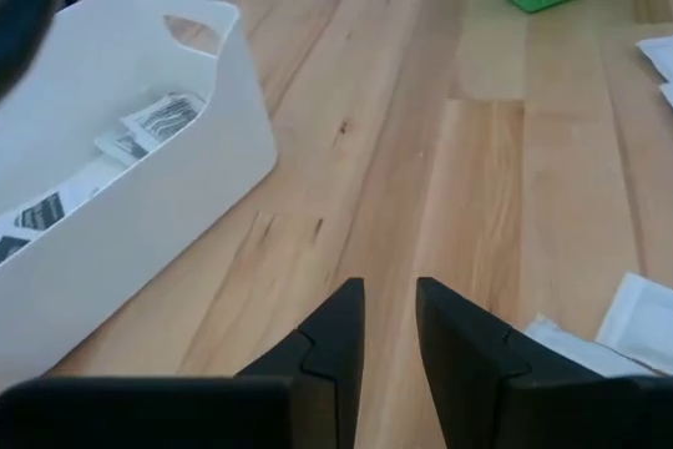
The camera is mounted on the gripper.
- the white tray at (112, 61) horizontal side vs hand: left
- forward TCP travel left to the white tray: 0.190 meters
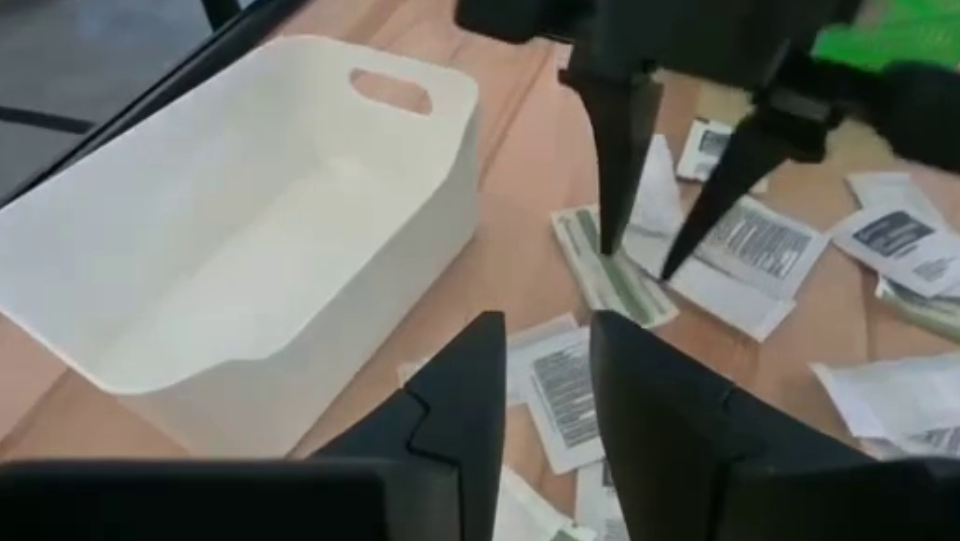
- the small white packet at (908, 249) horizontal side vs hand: right
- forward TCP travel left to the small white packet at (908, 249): 0.182 meters
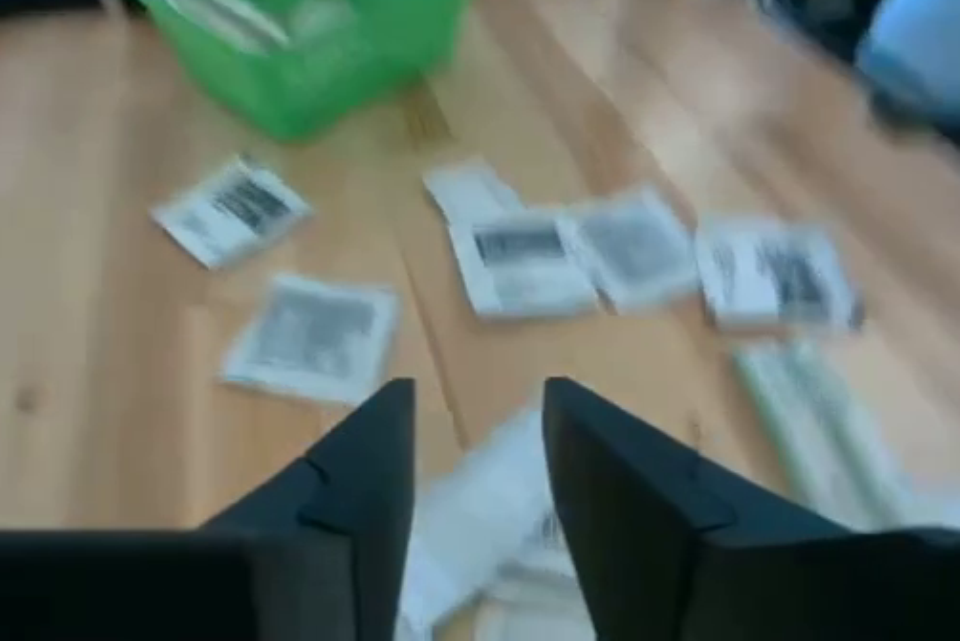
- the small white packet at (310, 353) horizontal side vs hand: left
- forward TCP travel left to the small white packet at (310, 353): 0.118 meters
